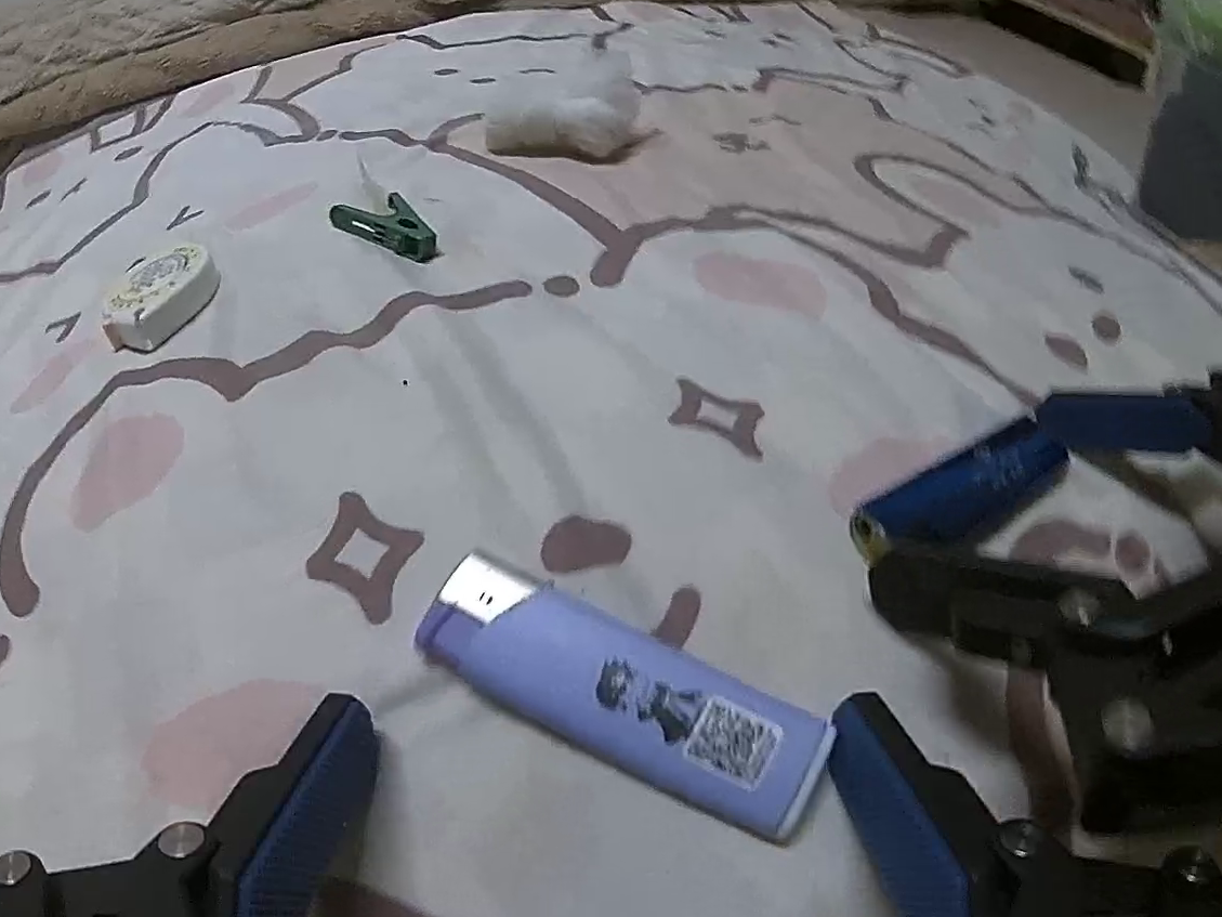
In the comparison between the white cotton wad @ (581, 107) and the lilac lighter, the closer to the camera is the lilac lighter.
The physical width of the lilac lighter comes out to 2.3 cm.
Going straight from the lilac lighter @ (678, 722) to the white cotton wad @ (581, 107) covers 29.2 cm.
